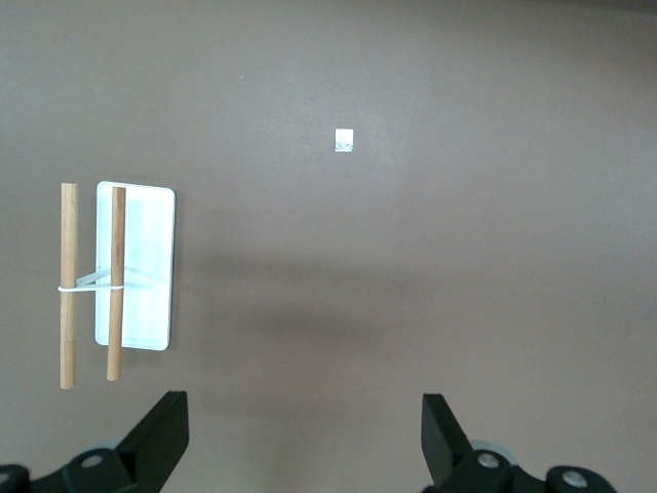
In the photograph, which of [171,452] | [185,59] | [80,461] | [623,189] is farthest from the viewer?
[623,189]

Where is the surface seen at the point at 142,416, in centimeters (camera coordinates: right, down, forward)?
(-29.5, 25.8, 61.5)

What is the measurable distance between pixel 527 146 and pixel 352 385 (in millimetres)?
435

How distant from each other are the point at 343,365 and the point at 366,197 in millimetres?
255

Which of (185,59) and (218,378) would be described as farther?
(218,378)

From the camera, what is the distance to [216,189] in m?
0.562

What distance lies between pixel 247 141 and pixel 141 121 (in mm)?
149

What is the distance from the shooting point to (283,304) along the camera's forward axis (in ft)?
1.938

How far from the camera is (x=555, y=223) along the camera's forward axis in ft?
1.900

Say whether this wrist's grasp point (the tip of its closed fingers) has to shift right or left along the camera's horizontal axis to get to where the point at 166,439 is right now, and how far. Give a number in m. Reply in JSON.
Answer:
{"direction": "left", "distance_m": 0.044}

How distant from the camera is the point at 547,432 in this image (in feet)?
2.075

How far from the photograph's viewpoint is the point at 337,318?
1.954ft

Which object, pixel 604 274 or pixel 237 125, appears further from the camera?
pixel 604 274

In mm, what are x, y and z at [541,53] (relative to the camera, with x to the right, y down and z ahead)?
(288, -271, 541)

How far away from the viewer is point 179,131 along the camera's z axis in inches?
21.61

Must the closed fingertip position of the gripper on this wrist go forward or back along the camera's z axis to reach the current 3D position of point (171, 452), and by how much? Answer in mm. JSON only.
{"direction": "back", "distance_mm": 27}

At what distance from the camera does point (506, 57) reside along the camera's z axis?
541mm

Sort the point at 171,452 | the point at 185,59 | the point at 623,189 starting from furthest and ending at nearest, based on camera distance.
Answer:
the point at 623,189 → the point at 185,59 → the point at 171,452

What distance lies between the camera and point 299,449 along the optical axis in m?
0.629

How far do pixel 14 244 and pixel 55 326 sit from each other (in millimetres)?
131

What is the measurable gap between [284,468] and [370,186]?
46.5cm

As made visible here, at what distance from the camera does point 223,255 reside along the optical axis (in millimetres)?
577

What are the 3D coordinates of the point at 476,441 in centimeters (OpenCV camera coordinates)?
(23.0, 30.1, 62.5)

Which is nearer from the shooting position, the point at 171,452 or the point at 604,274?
the point at 171,452

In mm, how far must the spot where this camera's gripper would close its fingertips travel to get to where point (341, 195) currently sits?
427

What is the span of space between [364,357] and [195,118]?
42.4 cm

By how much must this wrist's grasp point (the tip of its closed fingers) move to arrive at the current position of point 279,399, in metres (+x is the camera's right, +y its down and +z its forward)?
(-0.070, 0.167, 0.450)
